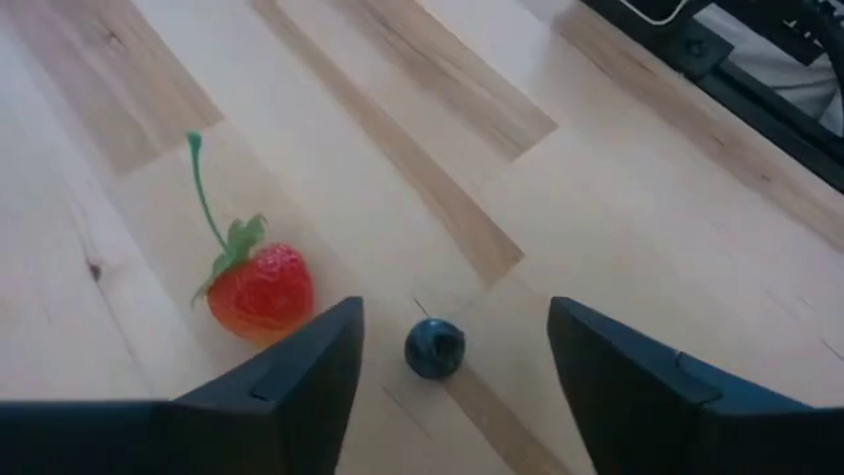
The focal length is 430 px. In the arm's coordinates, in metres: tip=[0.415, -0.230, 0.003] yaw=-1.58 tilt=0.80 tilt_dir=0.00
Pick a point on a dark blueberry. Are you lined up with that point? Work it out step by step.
Dark blueberry: pixel (433, 348)
Spot straight below the gripper: (462, 325)
Offset right in the image ≈ -0.008 m
Offset up in the image ≈ -0.008 m
Image right, in the arm's axes = (cos(yaw), sin(yaw)) = (cos(-1.58), sin(-1.58)) = (-0.009, -1.000)
Image up, in the arm's axes = (-sin(yaw), cos(yaw)) = (1.000, -0.009)
Move = offset right × image right + offset up × image up = -0.008 × (-0.009, -1.000) + (-0.008) × (1.000, -0.009) = (-0.008, 0.008) m
New position = tip + move = (0.415, -0.230) + (-0.008, 0.008) = (0.407, -0.222) m
Distance to move = √((-0.008)² + 0.008²) = 0.011 m
Lined up (within 0.02 m)? 0.011 < 0.02, so yes
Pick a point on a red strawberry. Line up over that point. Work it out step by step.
Red strawberry: pixel (259, 289)
Spot straight below the gripper: (462, 325)
Offset right in the image ≈ -0.051 m
Offset up in the image ≈ 0.005 m
Image right, in the arm's axes = (cos(yaw), sin(yaw)) = (cos(-1.58), sin(-1.58)) = (-0.009, -1.000)
Image up, in the arm's axes = (-sin(yaw), cos(yaw)) = (1.000, -0.009)
Move = offset right × image right + offset up × image up = -0.051 × (-0.009, -1.000) + 0.005 × (1.000, -0.009) = (0.005, 0.051) m
New position = tip + move = (0.415, -0.230) + (0.005, 0.051) = (0.420, -0.179) m
Distance to move = √(0.005² + 0.051²) = 0.051 m
Lined up to begin with (within 0.02 m)? 0.051 ≥ 0.02, so no
